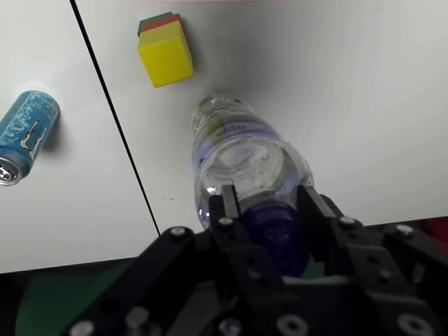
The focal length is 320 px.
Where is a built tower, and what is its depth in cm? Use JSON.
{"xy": [166, 58], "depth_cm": 35.2}
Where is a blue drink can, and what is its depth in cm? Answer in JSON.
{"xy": [20, 133], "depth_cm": 44.5}
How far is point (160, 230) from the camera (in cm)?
81.2
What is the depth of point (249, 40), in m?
0.496
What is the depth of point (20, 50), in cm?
48.3
